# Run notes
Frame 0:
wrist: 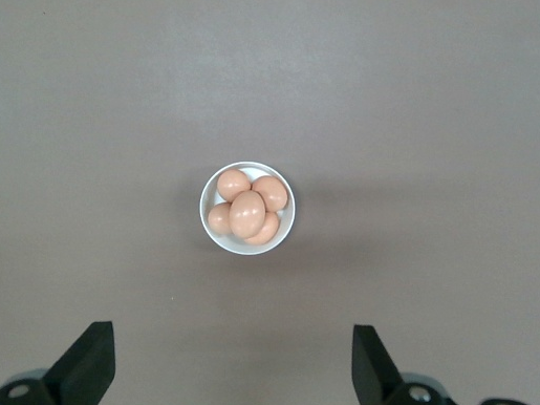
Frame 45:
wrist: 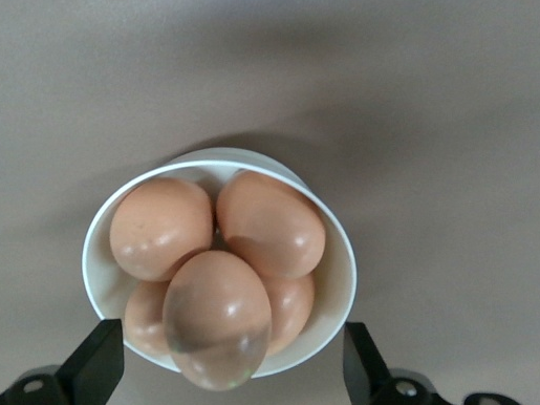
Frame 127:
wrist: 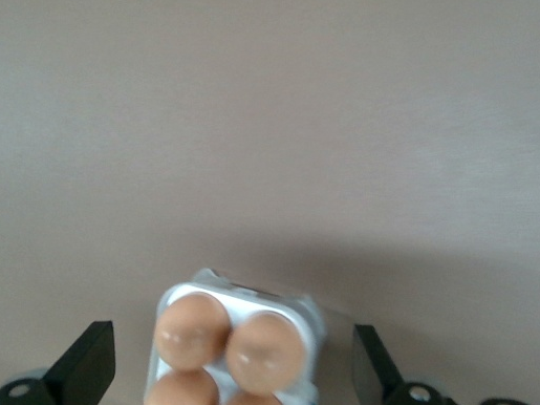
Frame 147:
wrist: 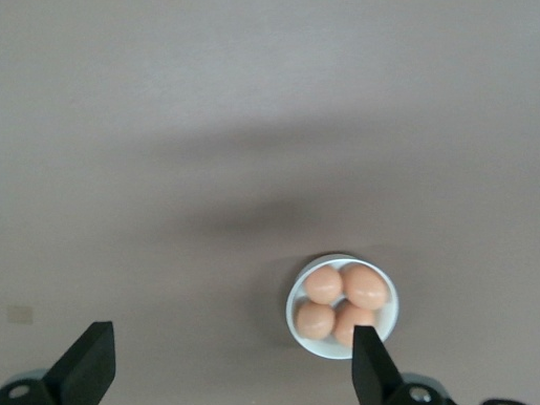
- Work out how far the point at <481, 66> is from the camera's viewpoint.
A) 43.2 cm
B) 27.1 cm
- A)
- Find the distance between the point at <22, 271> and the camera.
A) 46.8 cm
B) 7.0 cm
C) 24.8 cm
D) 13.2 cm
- A)
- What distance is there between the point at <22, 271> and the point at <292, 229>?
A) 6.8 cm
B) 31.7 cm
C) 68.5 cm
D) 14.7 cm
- B)
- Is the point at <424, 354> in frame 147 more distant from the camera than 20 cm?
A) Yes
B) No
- A)
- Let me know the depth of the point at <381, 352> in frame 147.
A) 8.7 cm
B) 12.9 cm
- B)
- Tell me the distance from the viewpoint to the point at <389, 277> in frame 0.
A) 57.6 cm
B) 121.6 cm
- A)
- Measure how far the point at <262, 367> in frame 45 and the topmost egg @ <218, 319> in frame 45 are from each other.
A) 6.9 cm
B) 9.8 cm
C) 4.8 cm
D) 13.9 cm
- A)
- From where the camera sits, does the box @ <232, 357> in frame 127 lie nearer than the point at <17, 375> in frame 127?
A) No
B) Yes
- B)
